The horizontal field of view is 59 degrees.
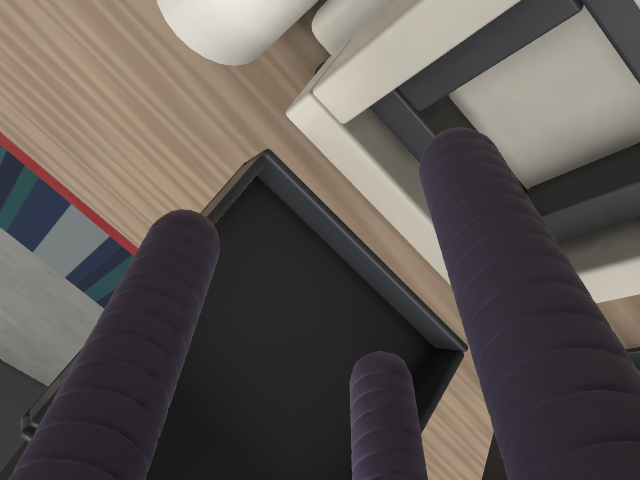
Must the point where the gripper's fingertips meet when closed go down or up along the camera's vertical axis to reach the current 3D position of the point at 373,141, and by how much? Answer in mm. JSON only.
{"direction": "up", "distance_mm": 43}

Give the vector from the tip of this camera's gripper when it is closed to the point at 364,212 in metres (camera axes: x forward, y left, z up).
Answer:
(0.229, -0.024, 0.022)

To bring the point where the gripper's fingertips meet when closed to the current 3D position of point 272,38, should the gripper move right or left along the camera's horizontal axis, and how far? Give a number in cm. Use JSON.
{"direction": "left", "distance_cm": 2.6}

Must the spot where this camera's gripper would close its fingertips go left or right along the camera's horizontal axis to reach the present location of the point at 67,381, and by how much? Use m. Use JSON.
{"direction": "left", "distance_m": 0.043}

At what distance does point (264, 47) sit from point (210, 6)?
0.035 m

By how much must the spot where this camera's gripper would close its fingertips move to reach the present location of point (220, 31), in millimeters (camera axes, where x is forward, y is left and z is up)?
(99, 47, 93)

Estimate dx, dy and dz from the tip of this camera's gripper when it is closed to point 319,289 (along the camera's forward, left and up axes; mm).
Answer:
(103, 5, -18)

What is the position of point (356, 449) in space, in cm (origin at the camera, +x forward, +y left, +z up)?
(12.9, -0.8, -4.8)

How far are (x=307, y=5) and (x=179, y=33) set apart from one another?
59 millimetres

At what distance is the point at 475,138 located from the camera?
0.111 meters

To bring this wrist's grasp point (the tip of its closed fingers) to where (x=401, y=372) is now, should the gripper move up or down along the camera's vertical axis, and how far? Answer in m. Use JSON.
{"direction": "down", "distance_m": 0.030}

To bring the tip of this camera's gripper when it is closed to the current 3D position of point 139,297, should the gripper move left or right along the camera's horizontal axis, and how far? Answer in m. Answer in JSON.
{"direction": "left", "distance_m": 0.037}

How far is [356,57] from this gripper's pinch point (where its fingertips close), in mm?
81

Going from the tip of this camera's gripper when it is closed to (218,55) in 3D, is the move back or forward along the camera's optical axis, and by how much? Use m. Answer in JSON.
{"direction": "forward", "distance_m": 0.113}

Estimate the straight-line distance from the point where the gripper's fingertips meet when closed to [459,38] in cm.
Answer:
7.9

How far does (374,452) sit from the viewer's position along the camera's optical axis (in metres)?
0.124

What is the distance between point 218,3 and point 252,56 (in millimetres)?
38

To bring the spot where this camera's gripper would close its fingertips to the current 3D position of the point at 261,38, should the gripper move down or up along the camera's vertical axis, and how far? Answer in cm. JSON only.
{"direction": "up", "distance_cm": 9.2}

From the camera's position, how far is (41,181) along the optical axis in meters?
2.454

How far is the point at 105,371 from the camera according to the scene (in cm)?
8.4
